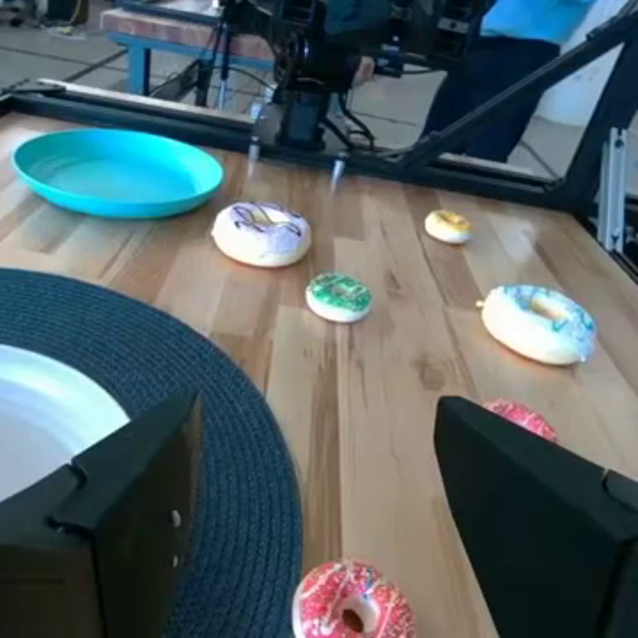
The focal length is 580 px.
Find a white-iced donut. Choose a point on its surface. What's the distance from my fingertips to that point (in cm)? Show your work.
Where the fingertips would meet: pixel (332, 425), depth ~ 11.0 cm
White-iced donut: pixel (445, 224), depth ~ 61.1 cm
Ahead = object depth - fingertip depth = 61.1 - 11.0 = 50.1 cm
Right of the fingertips ~ 16.8 cm
Down from the fingertips ~ -12.7 cm
Distance = sqrt(ahead**2 + right**2 + down**2) = sqrt(50.1**2 + 16.8**2 + (-12.7)**2) = 54.3 cm
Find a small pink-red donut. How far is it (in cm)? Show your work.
Position in the image: (351, 605)
Edges: (295, 599), (404, 599)
Apparent span = 404 - 295 = 109 px
Real span ~ 4.6 cm
Depth = focal length * real span / apparent span = 580 * 4.6 / 109 = 24.5 cm
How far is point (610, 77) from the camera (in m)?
0.684
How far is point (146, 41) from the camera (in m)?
1.698
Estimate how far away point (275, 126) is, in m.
0.739
